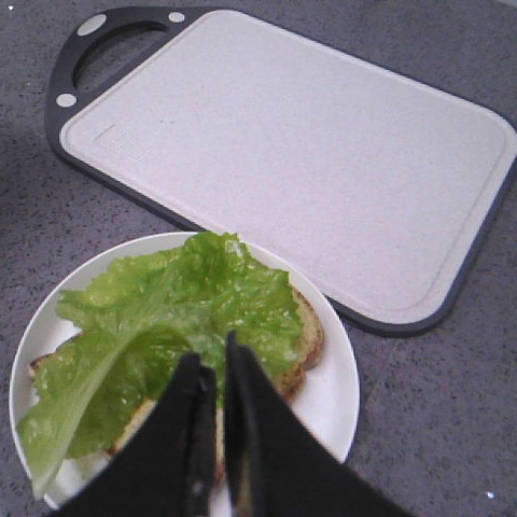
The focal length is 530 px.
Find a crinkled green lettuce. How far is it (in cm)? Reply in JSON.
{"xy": [166, 304], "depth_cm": 28.3}
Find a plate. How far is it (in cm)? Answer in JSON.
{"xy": [326, 406], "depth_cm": 28.6}
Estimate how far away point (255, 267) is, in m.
0.302
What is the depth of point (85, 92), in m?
0.444
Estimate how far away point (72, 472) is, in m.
0.266
